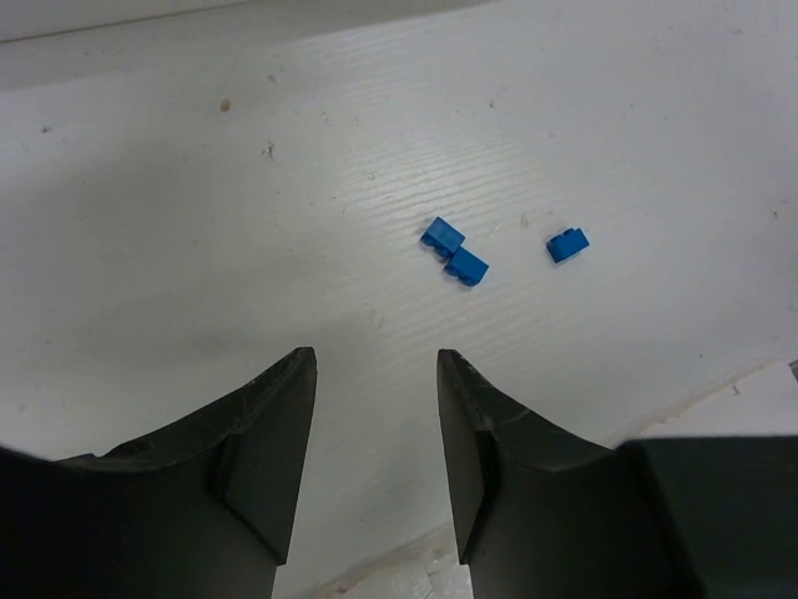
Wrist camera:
- the small blue brick @ 442,236 horizontal side vs hand: right
- the small blue brick @ 442,236 camera distance (mm): 212
